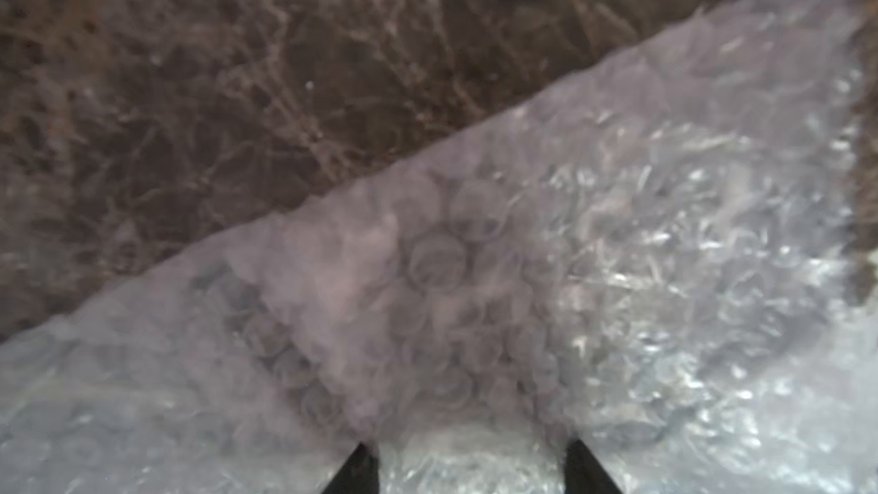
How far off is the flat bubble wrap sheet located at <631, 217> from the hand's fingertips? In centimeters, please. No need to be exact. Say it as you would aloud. seven centimetres
